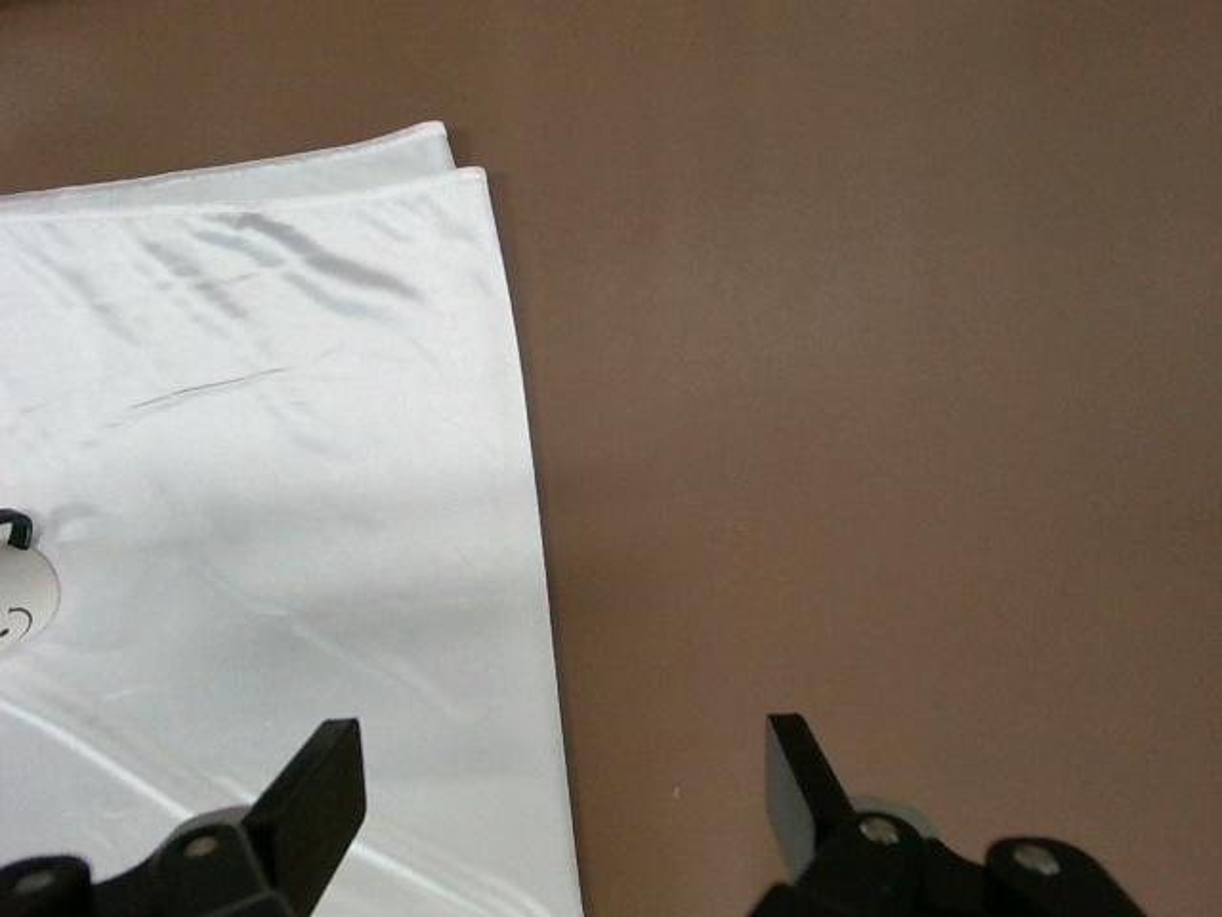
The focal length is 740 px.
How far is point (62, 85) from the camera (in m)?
0.578
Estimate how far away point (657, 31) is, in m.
0.564
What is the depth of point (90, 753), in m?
0.634
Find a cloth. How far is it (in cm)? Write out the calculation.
Pixel: (264, 444)
Edges: (37, 521), (537, 521)
Size in the image = 537 - 37 = 500 px
Actual size ~ 42.1 cm
Distance = focal length * actual size / size in the image = 740 * 42.1 / 500 = 62.3 cm
